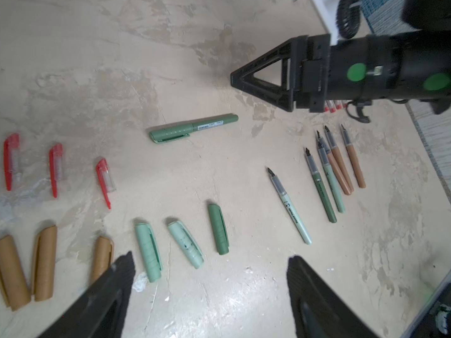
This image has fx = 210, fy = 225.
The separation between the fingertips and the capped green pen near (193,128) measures 21 centimetres.
